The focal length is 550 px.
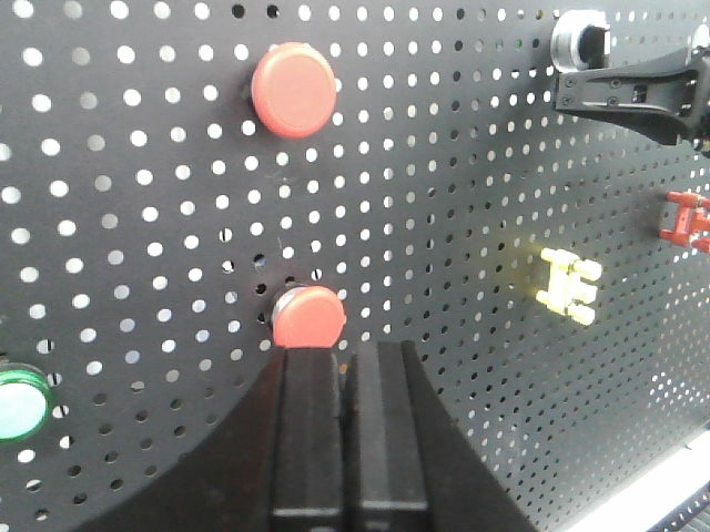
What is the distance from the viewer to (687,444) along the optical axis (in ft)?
2.12

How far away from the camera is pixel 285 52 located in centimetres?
22.4

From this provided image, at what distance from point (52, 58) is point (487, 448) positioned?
38.2 centimetres

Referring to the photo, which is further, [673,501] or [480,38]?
[673,501]

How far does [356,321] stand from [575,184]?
0.20m

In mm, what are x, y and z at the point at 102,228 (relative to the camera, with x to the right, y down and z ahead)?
(-98, -5, 224)

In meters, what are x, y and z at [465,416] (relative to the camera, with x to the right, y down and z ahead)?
(0.087, 0.125, 0.393)

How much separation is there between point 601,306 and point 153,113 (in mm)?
388

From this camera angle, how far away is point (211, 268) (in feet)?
0.83

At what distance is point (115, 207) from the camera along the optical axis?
22.5cm

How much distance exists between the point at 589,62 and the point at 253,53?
21.0cm

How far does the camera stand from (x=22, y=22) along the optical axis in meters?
0.19

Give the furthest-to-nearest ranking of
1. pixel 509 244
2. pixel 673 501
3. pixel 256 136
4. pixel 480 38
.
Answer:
pixel 673 501, pixel 509 244, pixel 480 38, pixel 256 136

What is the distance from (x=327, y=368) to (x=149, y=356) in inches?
6.91

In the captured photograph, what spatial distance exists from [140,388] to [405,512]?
21.3cm

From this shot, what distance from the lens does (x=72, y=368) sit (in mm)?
234

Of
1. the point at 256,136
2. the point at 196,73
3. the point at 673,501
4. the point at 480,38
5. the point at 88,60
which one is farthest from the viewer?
the point at 673,501

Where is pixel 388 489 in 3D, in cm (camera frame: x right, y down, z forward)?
(0.6, 3.2, 7.1)

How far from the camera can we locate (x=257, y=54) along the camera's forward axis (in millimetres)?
239

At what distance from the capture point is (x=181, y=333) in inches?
10.04

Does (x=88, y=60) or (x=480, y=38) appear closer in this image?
(x=88, y=60)

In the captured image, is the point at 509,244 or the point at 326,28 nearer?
the point at 326,28

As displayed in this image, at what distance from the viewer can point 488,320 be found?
378mm
